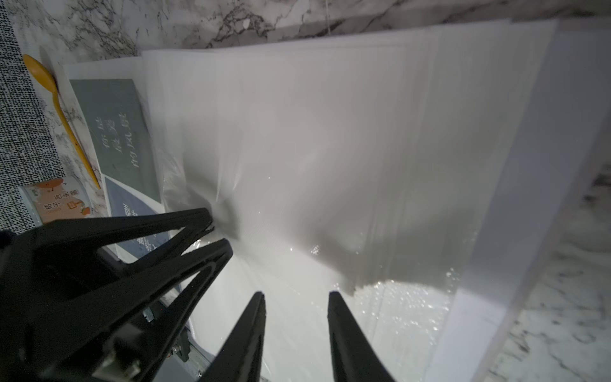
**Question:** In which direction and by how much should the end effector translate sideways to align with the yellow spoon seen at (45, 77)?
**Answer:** 34.3 centimeters left.

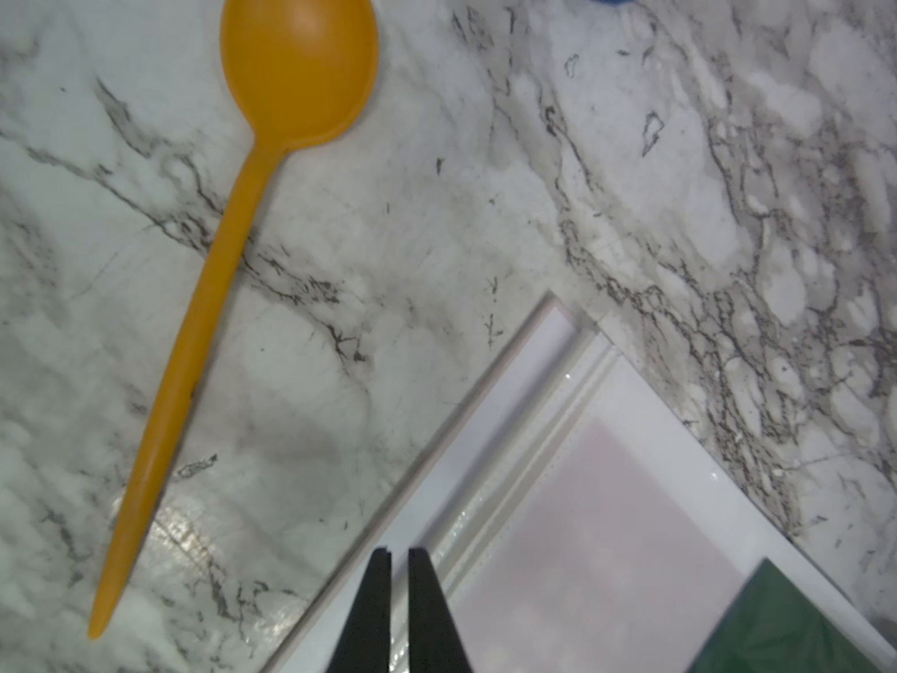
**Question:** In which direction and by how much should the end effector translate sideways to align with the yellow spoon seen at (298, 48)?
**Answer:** 2.5 centimeters left.

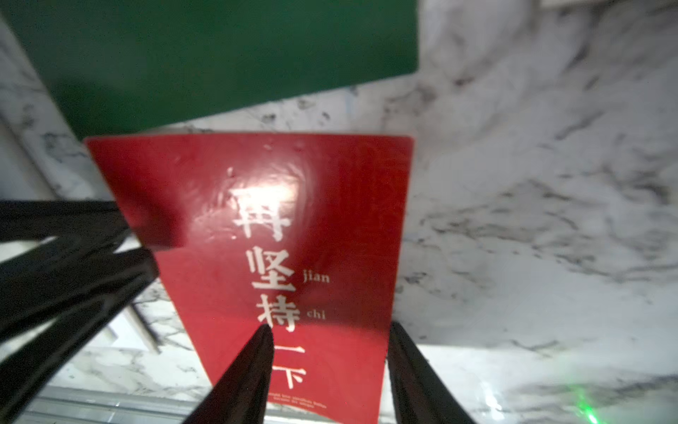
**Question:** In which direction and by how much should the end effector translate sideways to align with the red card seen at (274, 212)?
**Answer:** 1.8 centimeters left.

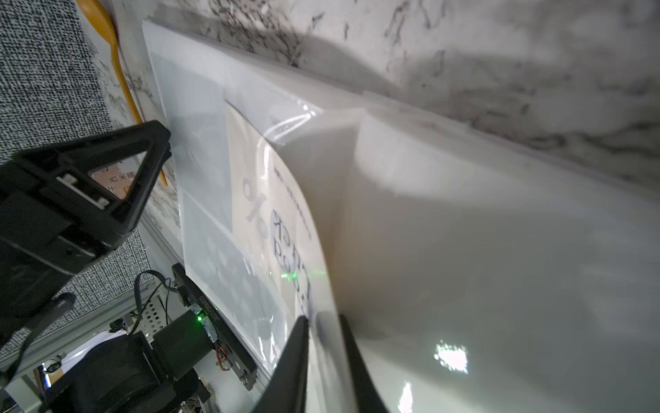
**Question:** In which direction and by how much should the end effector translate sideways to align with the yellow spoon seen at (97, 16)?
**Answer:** 20.3 centimeters left.

